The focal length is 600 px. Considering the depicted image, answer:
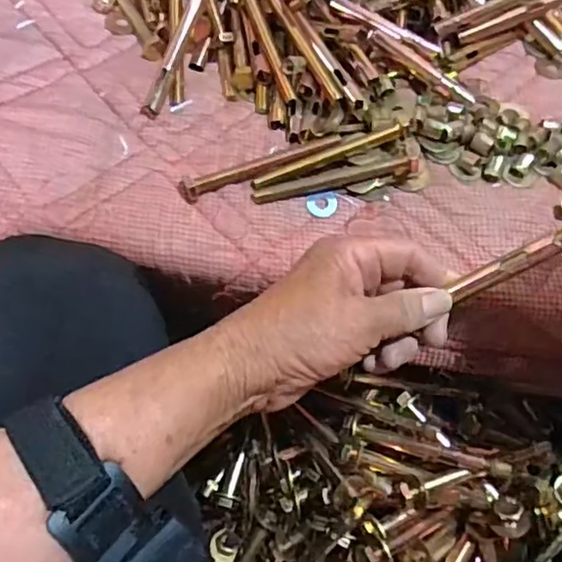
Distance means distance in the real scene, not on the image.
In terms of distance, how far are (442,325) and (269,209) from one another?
5.11 inches

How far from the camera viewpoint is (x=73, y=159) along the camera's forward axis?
0.388 metres

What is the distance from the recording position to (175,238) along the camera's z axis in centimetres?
36.6

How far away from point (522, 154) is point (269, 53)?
0.184m

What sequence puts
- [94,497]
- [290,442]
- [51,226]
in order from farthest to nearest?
[290,442] > [51,226] > [94,497]

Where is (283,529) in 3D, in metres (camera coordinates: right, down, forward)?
(0.002, 0.187, 0.452)

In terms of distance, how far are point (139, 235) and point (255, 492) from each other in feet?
0.754

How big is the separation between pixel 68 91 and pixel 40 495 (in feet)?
0.941

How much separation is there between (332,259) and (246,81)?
18.4 centimetres

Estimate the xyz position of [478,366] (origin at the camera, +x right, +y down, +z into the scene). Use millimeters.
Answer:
(131, 57, 400)

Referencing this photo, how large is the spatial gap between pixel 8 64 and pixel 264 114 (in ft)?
0.608

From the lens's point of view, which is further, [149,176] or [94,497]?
[149,176]

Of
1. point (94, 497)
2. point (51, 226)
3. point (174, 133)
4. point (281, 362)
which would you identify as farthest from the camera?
point (174, 133)

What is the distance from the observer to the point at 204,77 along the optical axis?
0.431 metres

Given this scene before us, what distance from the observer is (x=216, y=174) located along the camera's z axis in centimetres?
38.2

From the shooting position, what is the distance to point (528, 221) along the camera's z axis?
0.380m

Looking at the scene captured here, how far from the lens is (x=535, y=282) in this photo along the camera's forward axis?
0.371m

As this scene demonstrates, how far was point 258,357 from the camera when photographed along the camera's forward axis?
0.283m

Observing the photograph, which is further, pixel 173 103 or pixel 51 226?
pixel 173 103

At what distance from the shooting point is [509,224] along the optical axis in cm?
38.1

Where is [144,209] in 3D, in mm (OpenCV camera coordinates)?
(-84, -44, 372)

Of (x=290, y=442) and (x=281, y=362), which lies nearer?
(x=281, y=362)

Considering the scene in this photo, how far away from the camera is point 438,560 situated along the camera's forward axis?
420 mm
